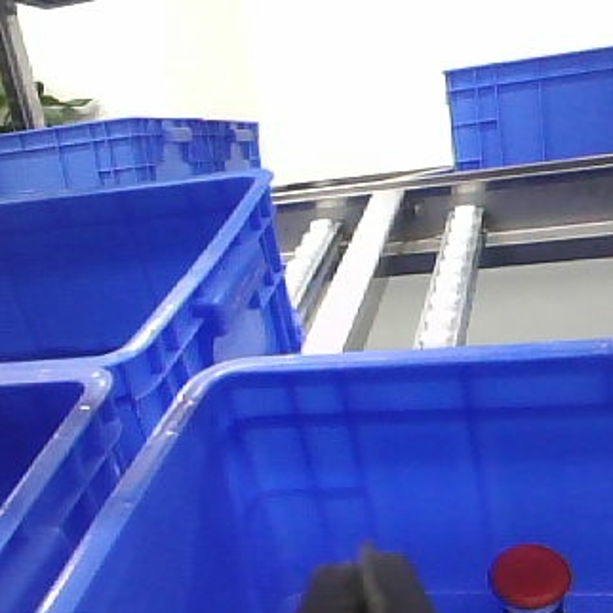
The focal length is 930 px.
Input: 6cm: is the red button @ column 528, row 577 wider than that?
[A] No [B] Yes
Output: [A] No
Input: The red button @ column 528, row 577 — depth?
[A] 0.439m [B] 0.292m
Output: [A] 0.439m
